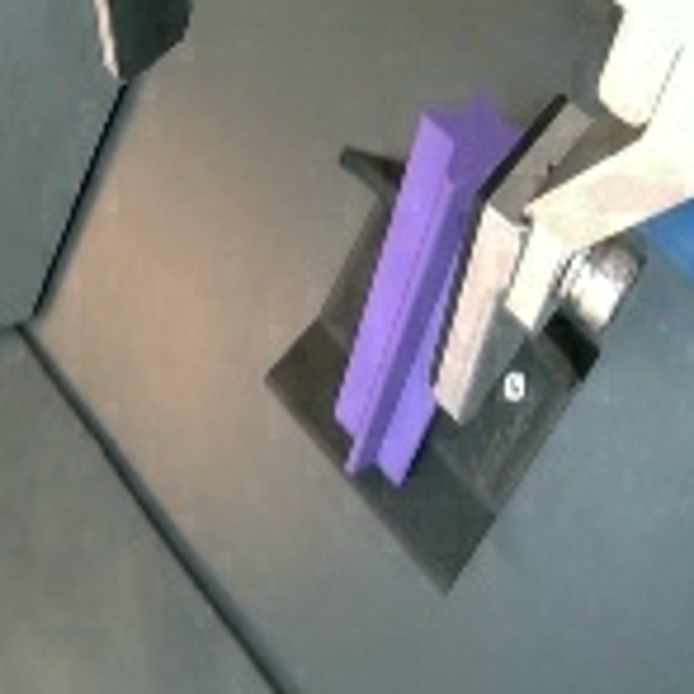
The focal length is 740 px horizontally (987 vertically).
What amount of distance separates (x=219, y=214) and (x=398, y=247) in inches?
6.55

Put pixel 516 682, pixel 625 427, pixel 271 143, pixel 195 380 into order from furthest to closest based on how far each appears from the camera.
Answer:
1. pixel 195 380
2. pixel 271 143
3. pixel 516 682
4. pixel 625 427

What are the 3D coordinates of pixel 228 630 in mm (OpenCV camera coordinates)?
(-71, 127, 438)

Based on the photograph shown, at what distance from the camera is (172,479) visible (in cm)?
45.5

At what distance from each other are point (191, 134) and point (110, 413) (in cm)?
14.8

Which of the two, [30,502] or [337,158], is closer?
[337,158]

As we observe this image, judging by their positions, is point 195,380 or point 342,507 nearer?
point 342,507

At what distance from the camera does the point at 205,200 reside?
0.43 meters

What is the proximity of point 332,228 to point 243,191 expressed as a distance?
5.8cm

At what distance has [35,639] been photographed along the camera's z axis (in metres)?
0.42

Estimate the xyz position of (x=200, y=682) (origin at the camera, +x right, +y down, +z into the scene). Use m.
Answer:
(-0.085, 0.146, 0.423)

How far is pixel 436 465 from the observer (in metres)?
0.38

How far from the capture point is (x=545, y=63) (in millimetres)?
354

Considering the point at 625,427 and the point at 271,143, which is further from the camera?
the point at 271,143

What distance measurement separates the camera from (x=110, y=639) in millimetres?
425

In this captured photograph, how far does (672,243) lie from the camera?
29.5 cm

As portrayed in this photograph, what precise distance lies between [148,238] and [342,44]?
5.92 inches

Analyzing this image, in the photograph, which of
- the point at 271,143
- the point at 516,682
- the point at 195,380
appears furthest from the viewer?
the point at 195,380

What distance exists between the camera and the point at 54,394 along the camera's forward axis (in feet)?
1.56

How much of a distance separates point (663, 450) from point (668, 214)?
3.66 inches

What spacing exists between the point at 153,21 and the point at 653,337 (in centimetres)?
27.0

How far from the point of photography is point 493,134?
0.860ft

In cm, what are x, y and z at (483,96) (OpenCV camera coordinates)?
(4.9, -6.8, 27.1)
